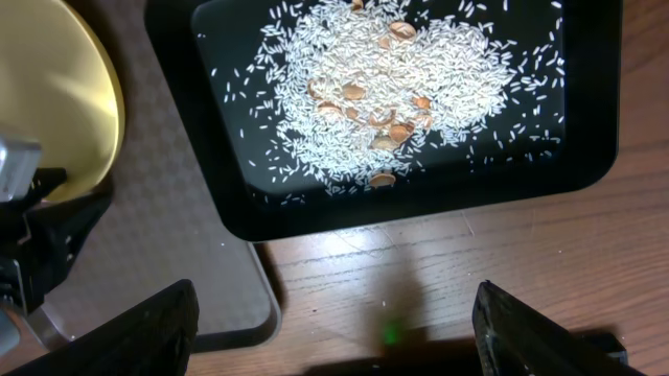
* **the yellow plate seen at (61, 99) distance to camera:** 285 millimeters
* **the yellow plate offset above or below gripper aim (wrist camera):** 20 millimeters up
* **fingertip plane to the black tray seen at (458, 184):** 167 millimeters
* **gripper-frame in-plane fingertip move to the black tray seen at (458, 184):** 97 millimeters right; 36 millimeters down
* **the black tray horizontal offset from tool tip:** 97 millimeters right
